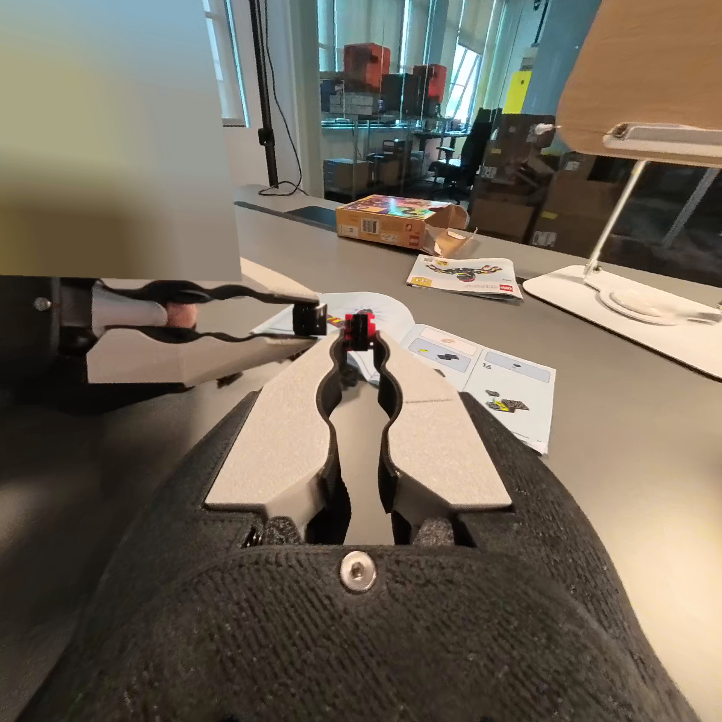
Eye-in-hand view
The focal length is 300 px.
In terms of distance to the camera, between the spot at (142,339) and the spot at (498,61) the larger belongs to the spot at (498,61).
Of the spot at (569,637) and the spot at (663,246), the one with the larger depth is the spot at (663,246).
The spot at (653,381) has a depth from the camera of 10.4 inches.
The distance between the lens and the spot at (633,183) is 12.9 inches.
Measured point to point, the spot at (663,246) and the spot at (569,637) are 164.4 inches apart.
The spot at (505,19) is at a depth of 189.7 inches.
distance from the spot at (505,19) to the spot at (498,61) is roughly 22.7 inches
